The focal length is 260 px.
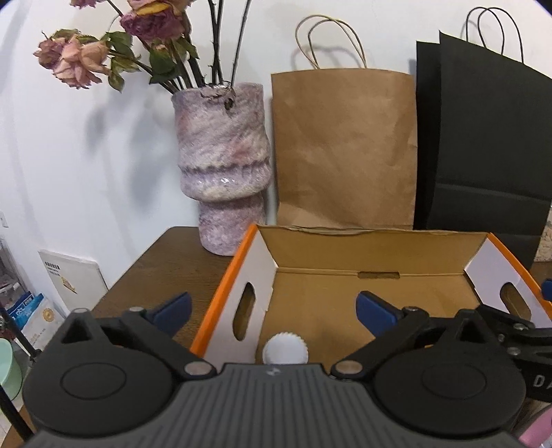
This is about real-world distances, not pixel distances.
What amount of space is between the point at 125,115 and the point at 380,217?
50.3 centimetres

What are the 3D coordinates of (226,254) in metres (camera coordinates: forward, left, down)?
(0.375, 0.071, 0.036)

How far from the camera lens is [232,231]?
35.9 centimetres

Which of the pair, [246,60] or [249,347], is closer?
[249,347]

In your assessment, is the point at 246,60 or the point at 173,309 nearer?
the point at 173,309

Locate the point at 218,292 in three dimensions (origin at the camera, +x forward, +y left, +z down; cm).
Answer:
(20.2, 4.5, 5.0)

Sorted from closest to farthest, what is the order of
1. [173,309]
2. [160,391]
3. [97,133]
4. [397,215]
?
1. [160,391]
2. [173,309]
3. [397,215]
4. [97,133]

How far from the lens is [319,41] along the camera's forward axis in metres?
0.309

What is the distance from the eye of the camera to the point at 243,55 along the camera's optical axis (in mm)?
338

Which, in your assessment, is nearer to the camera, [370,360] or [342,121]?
[370,360]

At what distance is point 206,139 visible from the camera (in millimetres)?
285

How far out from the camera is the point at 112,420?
3.3 cm

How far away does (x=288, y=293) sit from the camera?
29.9 cm

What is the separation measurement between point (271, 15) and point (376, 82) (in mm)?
199

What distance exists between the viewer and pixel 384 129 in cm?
29.8

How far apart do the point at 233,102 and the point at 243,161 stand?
0.245ft

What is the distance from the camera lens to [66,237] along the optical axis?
62.6cm

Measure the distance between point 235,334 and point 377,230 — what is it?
20.0 cm

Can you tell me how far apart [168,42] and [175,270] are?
0.300 meters

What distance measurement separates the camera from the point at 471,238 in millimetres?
270

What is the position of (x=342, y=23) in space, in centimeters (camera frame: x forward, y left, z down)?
(28.5, -10.2, -31.2)

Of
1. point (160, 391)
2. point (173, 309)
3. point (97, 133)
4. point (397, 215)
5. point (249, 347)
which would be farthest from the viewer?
point (97, 133)

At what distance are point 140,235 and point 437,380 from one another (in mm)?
618
